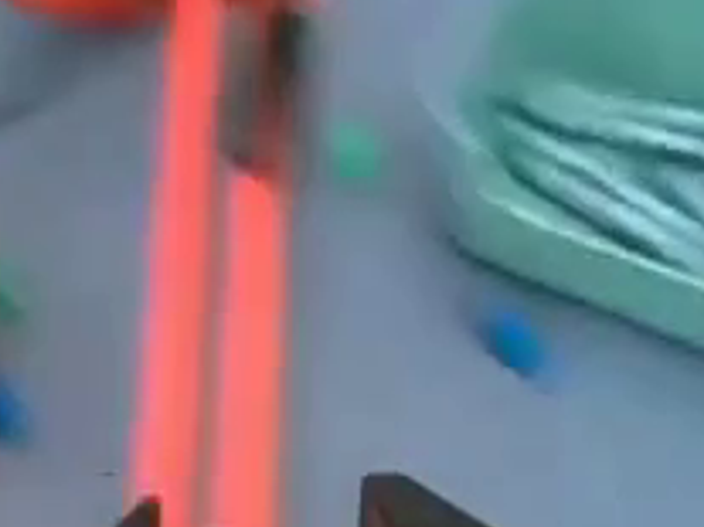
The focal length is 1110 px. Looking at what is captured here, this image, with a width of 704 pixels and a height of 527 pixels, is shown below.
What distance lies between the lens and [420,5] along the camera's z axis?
43.5 cm

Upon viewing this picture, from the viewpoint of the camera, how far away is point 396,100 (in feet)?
1.324

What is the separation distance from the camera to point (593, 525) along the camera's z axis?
30.7 centimetres

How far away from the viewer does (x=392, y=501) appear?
0.323 ft

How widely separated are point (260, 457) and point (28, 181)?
155mm

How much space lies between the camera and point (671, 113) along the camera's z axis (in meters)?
0.389

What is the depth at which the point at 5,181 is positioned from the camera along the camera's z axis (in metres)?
0.372

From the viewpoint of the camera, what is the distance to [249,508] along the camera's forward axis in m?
0.262

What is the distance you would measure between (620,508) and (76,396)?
0.155 metres

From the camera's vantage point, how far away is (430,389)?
330 mm

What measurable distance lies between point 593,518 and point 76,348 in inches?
6.13

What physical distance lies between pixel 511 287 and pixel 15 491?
16.3 cm

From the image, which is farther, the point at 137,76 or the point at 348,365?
the point at 137,76

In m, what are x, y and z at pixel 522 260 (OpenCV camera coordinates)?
(0.048, -0.001, 0.344)

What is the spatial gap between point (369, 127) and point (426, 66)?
1.47 inches

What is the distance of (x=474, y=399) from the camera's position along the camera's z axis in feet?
1.078

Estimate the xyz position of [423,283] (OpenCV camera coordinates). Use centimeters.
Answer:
(2.0, 0.7, 35.3)

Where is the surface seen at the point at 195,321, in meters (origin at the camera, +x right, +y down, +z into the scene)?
(-0.042, 0.015, 0.293)

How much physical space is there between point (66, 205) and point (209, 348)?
0.338ft
